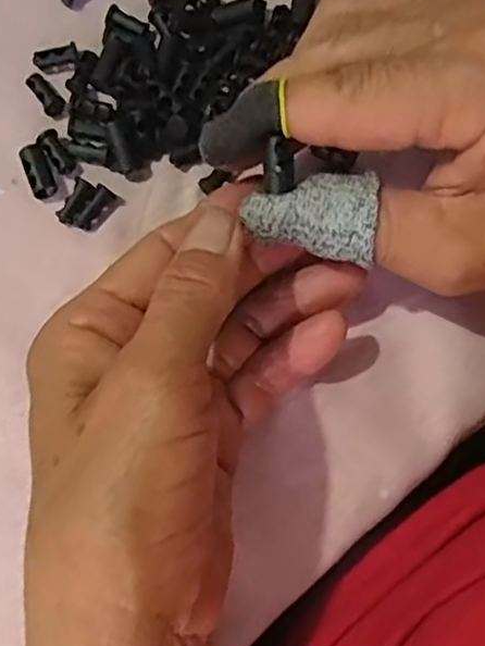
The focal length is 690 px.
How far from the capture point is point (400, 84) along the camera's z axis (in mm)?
179

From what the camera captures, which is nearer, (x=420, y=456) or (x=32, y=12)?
(x=420, y=456)

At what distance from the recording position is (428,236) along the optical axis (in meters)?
0.197

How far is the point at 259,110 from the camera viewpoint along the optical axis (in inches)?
7.65

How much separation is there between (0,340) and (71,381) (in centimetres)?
6.9

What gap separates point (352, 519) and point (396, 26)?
0.150 metres

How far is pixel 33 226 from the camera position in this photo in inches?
9.57

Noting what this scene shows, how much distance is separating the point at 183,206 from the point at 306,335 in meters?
0.068

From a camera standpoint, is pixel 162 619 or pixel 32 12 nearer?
pixel 162 619

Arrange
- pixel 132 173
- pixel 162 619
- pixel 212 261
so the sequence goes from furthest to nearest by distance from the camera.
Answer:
pixel 132 173
pixel 212 261
pixel 162 619

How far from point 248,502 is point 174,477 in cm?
7.2

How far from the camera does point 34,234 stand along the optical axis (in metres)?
0.243

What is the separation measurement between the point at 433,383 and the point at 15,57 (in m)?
0.193

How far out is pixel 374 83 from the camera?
182mm

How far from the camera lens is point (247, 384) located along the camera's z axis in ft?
0.733

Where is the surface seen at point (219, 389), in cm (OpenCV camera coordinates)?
(-0.8, 2.1, 22.0)

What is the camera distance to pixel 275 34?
0.261 m

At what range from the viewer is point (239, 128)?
199 millimetres

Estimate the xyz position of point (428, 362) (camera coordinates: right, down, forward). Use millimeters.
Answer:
(63, 13, 237)

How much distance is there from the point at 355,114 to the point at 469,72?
0.096 ft

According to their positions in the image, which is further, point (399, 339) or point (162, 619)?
point (399, 339)

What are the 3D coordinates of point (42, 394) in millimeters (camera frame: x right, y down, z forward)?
(-53, 19, 182)

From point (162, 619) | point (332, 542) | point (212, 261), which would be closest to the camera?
point (162, 619)
